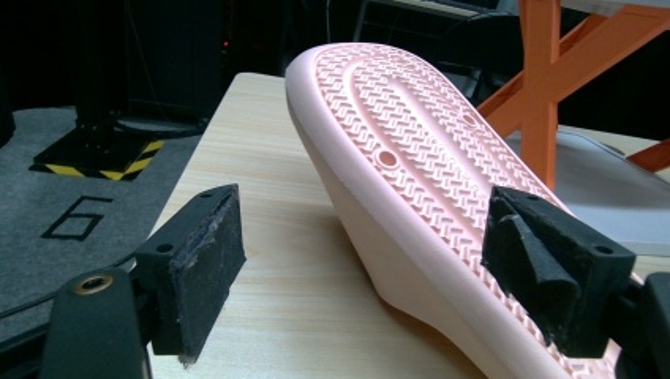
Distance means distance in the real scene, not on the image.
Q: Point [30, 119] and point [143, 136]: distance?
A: around 1.5 feet
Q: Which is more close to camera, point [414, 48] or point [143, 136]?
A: point [143, 136]
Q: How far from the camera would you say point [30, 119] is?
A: around 4.7 feet
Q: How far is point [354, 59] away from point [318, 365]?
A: around 0.5 feet
